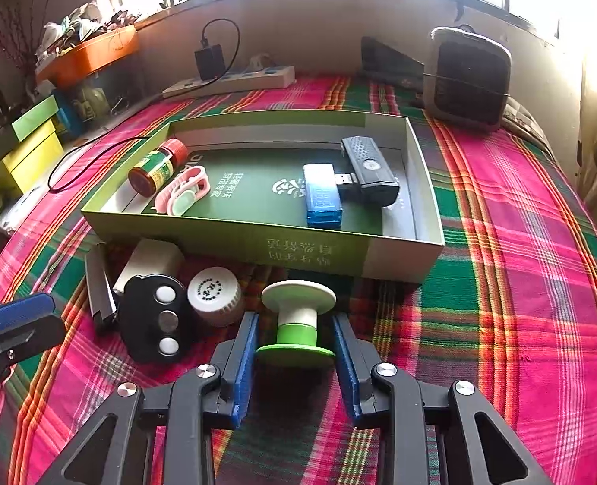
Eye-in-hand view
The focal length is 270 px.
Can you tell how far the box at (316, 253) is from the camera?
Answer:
Somewhere near 5.3 inches.
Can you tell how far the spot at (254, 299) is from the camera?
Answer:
Somewhere near 5.5 inches.
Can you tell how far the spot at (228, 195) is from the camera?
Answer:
Somewhere near 7.8 inches.
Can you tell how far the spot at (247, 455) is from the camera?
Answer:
Somewhere near 3.4 inches.
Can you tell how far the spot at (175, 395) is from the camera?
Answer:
Somewhere near 2.5 inches.
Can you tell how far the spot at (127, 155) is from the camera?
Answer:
Somewhere near 11.2 inches.
